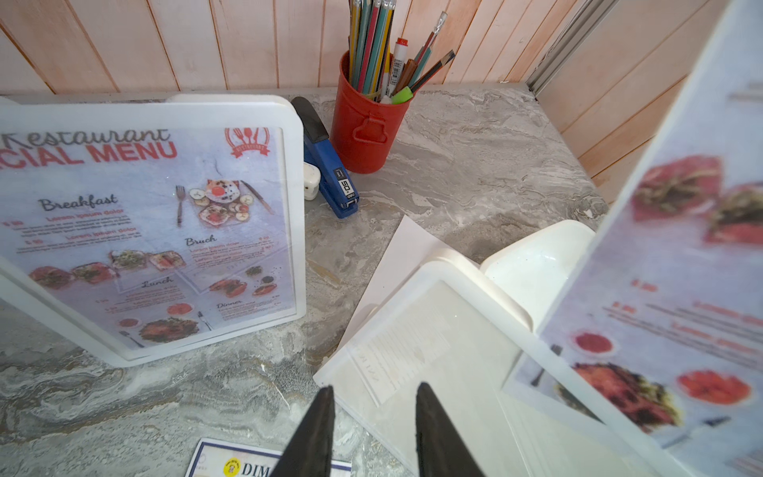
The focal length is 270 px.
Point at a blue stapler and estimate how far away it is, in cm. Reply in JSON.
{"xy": [337, 189], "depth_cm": 32.7}
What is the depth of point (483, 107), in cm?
54.1
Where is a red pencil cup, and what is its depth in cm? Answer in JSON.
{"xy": [366, 121], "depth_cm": 30.9}
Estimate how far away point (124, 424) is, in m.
0.224
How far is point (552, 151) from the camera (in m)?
0.549
